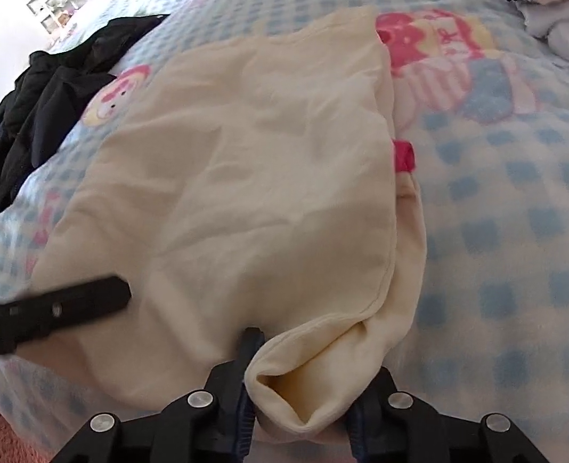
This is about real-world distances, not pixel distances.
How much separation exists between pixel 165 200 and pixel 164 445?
128 millimetres

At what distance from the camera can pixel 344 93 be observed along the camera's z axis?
0.14 metres

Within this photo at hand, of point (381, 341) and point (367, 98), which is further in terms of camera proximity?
point (367, 98)

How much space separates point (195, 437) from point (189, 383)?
6.1 centimetres

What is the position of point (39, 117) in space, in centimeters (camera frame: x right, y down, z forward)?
(-33.0, -15.9, 32.8)

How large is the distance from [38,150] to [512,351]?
0.49m

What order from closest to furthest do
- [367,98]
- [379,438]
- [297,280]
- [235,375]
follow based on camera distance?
[379,438] → [235,375] → [297,280] → [367,98]

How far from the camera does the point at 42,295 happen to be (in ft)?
0.37

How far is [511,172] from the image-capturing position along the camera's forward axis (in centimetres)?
13.0

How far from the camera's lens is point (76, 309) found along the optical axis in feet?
0.40

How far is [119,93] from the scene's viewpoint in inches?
14.14

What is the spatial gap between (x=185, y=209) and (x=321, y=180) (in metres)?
0.07

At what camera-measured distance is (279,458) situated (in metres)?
0.11

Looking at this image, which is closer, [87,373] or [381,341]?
[381,341]

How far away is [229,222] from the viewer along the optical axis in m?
0.13

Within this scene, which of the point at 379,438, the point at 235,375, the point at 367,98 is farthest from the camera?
the point at 367,98

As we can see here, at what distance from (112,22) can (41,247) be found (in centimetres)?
58.7

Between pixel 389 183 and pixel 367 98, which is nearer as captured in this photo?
pixel 389 183

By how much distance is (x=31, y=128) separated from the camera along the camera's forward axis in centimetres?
33.8

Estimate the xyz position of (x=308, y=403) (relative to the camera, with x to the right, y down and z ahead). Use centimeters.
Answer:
(0.6, 4.6, 7.9)

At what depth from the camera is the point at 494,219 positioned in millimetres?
123

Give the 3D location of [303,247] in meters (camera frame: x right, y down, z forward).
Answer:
(0.006, 0.005, 0.108)

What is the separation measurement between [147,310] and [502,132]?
205mm
